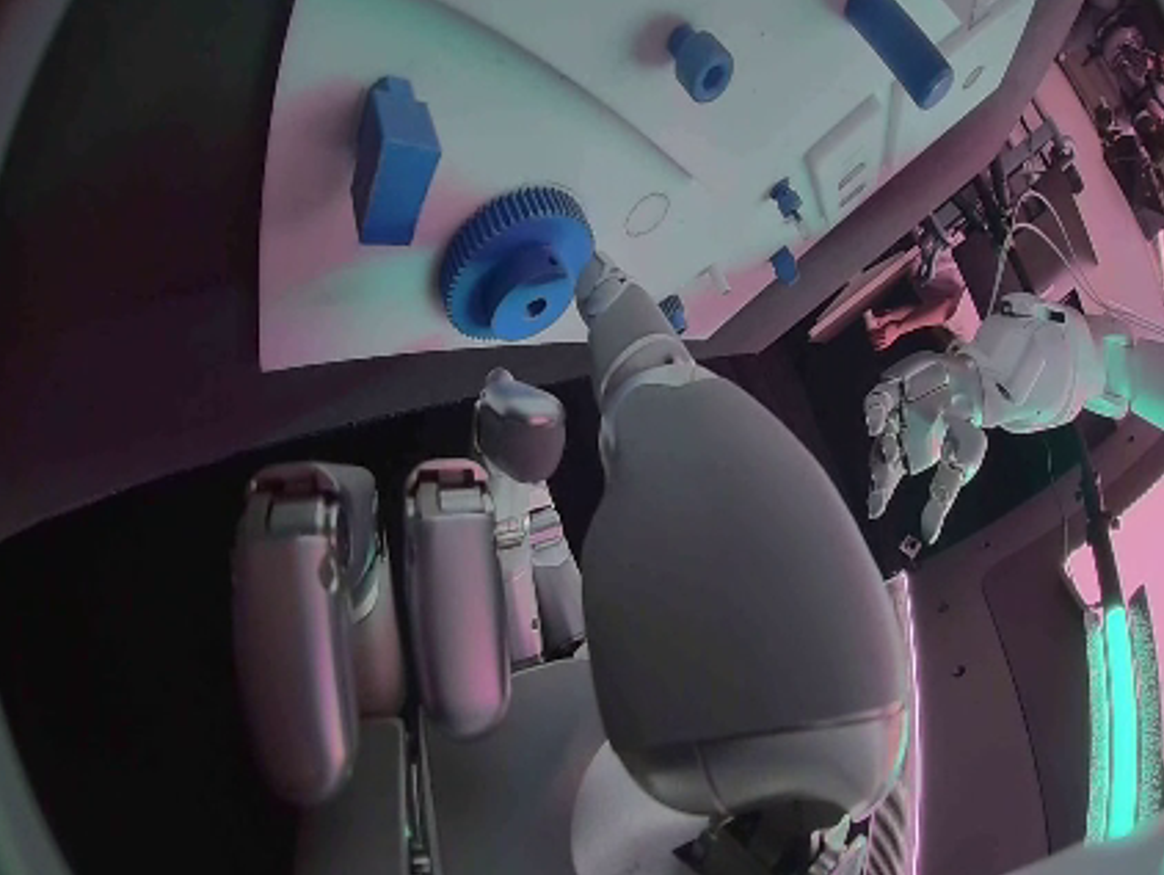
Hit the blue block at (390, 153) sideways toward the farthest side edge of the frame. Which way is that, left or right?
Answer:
right
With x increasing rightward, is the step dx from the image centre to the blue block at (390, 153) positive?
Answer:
no
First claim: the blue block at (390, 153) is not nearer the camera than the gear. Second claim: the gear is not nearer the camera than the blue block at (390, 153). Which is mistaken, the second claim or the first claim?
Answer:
the first claim
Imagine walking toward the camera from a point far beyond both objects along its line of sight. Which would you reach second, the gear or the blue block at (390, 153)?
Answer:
the blue block
